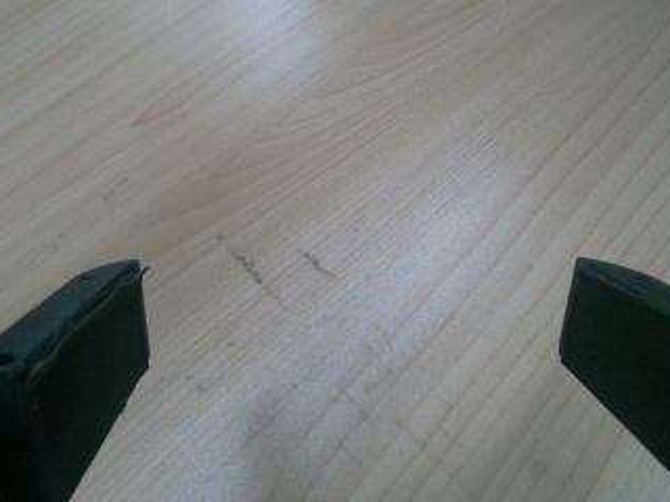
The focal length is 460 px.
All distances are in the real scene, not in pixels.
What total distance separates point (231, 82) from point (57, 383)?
0.641 ft

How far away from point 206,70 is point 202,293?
0.411 feet

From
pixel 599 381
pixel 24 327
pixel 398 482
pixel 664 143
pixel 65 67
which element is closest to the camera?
pixel 24 327

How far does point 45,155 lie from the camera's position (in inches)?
8.21

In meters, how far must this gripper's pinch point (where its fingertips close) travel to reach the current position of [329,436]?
0.066

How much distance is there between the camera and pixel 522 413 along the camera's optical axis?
0.154 meters

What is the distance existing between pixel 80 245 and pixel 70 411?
0.141 metres

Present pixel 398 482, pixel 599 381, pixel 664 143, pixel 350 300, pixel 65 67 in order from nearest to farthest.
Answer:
pixel 599 381 < pixel 398 482 < pixel 350 300 < pixel 664 143 < pixel 65 67

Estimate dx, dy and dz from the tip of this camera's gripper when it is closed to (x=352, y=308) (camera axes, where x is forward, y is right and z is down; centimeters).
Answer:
(5.8, 0.4, 1.4)

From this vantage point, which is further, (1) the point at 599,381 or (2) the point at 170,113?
(2) the point at 170,113

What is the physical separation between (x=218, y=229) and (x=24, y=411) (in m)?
0.135

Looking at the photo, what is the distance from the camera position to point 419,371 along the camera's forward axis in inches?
6.34

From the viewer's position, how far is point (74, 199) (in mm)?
197

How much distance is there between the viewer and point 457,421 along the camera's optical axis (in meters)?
0.153

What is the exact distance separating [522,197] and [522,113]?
46 millimetres

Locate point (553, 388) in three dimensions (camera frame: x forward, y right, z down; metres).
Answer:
(0.158, 0.073, 0.046)

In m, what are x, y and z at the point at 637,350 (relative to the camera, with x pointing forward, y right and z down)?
(0.081, 0.052, 0.017)

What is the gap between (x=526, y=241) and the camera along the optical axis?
7.22 inches

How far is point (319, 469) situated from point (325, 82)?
0.173 metres

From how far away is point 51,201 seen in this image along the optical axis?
19.6 centimetres

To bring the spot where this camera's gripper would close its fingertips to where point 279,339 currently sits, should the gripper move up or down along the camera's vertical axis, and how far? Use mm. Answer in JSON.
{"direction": "down", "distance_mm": 25}

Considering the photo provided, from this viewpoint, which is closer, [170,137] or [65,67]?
[170,137]

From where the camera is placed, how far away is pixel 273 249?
0.602 feet

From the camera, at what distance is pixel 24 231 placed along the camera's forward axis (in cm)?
19.0

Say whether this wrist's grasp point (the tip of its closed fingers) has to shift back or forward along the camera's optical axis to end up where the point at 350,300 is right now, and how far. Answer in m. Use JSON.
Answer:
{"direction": "forward", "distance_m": 0.060}

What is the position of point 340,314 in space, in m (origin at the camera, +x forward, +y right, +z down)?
(0.171, 0.002, 0.024)
